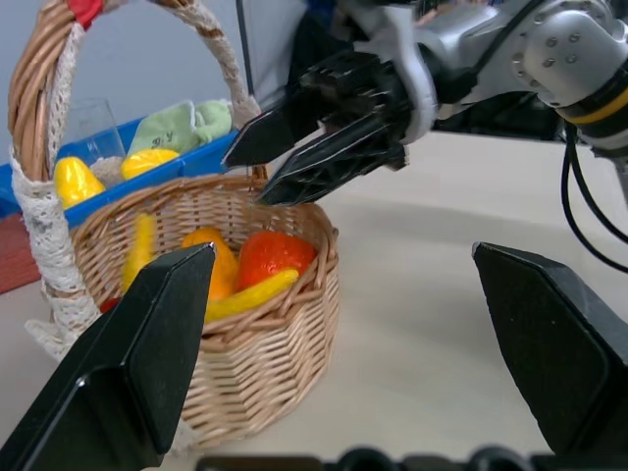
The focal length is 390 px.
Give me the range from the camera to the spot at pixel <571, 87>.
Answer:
Roughly 23 cm from the viewpoint.
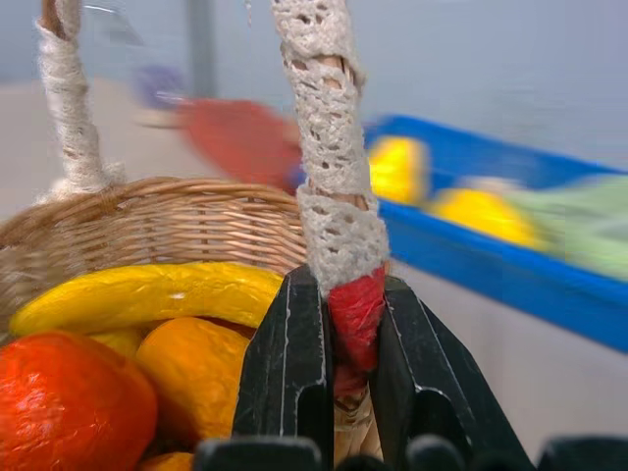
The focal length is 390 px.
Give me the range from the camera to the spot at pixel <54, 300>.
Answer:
Roughly 19 cm from the viewpoint.
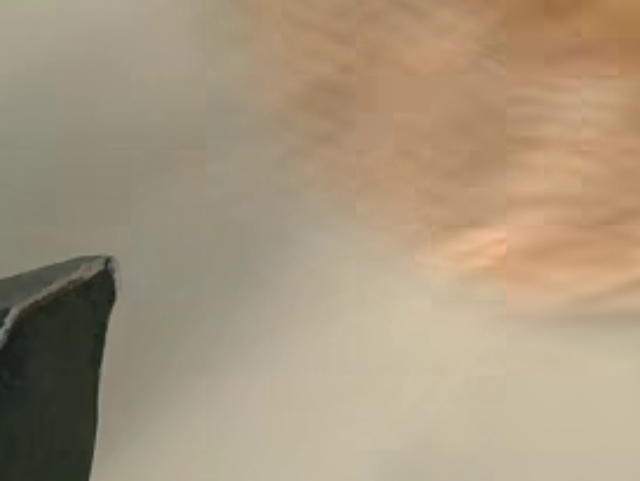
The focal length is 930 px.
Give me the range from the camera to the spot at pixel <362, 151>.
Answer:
Roughly 24 cm from the viewpoint.
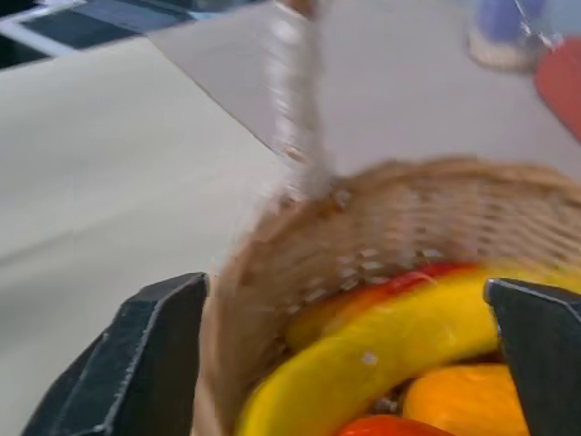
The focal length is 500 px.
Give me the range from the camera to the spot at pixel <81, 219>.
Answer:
Roughly 36 cm from the viewpoint.
